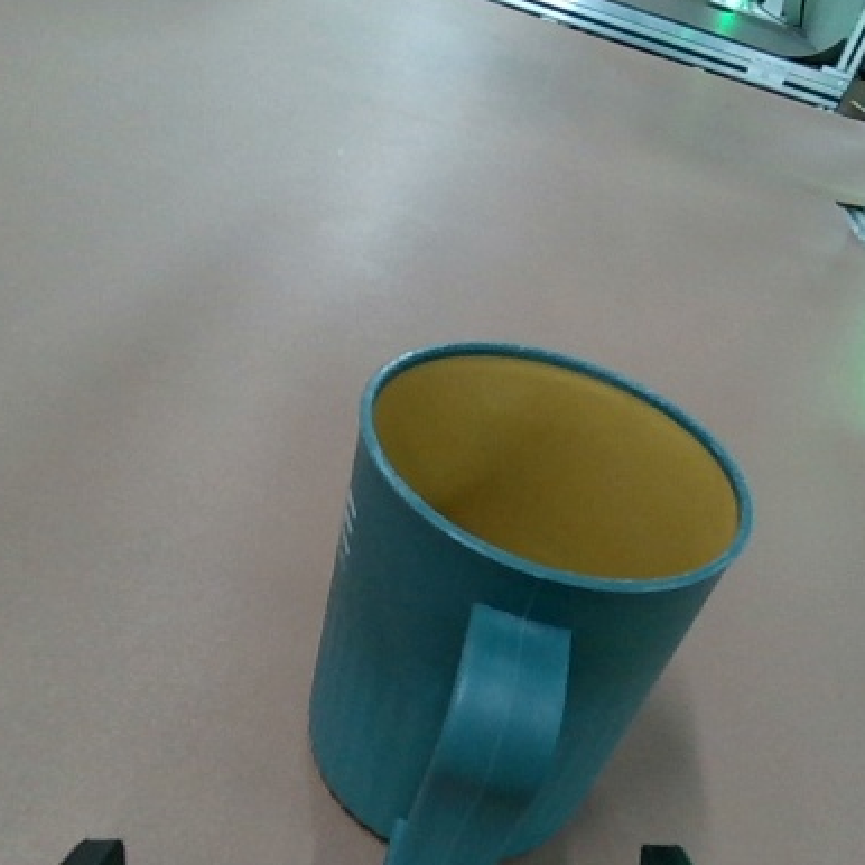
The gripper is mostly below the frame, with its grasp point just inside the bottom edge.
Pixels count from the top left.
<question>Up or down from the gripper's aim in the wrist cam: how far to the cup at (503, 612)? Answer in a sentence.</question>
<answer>Shift 5 cm up to line up.</answer>
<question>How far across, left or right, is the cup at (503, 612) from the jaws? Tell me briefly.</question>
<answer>Around 2 cm to the right.</answer>
